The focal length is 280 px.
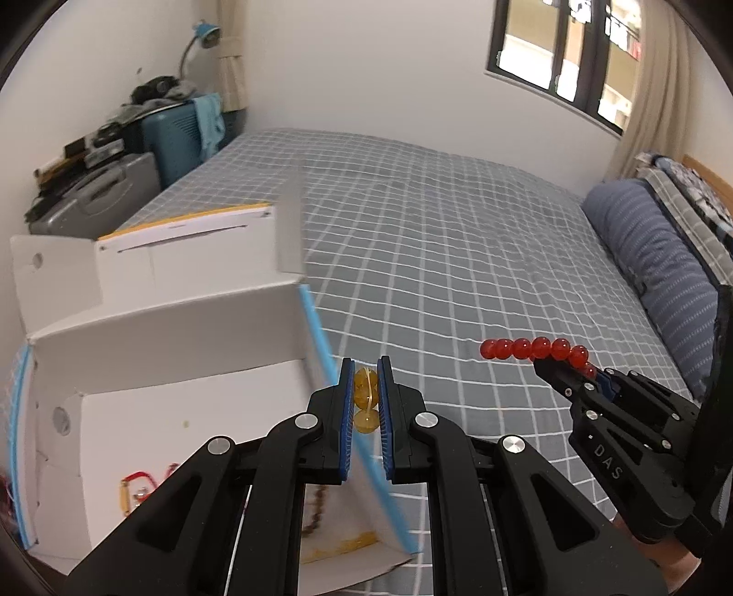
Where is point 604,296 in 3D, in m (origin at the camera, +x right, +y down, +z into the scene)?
(0.619, -0.010, 0.529)

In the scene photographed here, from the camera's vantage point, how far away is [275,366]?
1.015 feet

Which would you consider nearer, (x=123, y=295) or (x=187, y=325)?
(x=187, y=325)

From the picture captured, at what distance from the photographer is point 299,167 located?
0.813 metres

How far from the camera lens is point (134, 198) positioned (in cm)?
59.1

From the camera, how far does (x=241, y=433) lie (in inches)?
9.70

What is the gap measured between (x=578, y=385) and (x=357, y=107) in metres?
1.157

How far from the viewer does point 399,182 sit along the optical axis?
795 mm

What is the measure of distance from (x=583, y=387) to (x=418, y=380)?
0.221 metres

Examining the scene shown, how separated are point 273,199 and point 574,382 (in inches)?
27.44

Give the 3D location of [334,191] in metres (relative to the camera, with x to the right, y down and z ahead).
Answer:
(-0.080, -0.292, 0.714)

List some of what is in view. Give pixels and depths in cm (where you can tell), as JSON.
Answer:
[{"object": "grey checked bed", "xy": [434, 239], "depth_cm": 59.3}, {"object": "yellow bead bracelet", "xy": [365, 389]}, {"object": "open white box", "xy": [150, 322], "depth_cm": 20.0}, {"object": "blue striped pillow", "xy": [659, 265]}]

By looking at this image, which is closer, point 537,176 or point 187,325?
point 187,325

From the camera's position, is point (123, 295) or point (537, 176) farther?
point (537, 176)

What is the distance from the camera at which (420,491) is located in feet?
0.743

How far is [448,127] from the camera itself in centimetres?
92.6

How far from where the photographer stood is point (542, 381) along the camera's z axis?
0.332m

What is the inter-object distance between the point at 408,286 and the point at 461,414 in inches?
8.93
